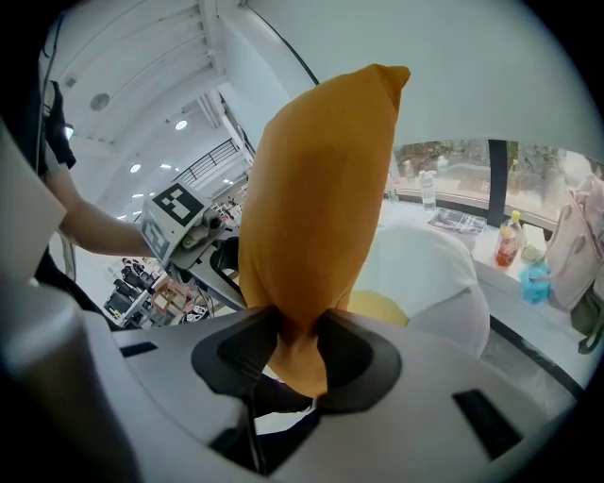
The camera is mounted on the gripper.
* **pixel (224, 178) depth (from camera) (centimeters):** 621.6
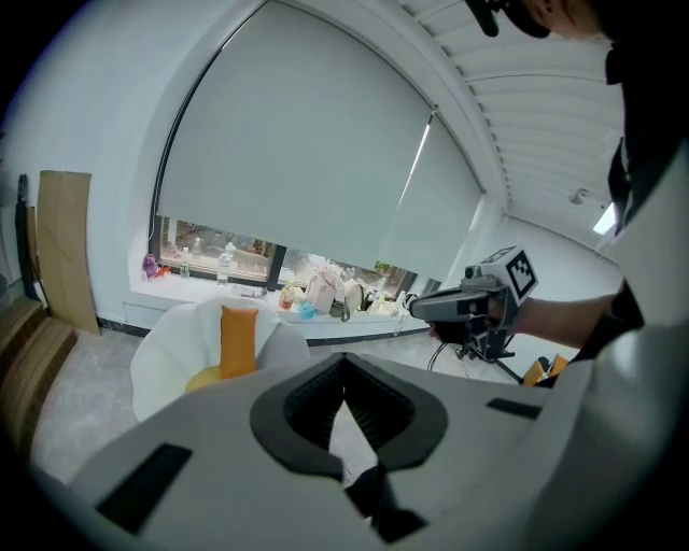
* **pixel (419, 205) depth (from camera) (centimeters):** 149.2
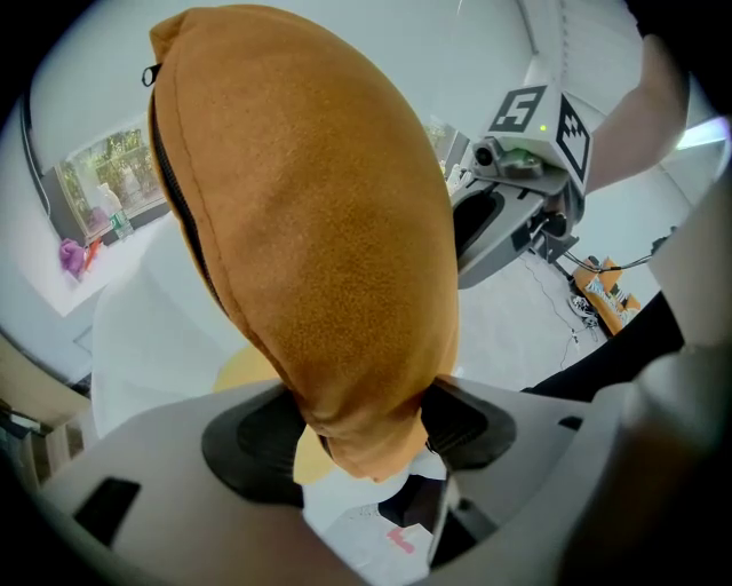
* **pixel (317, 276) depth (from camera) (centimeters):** 4.8
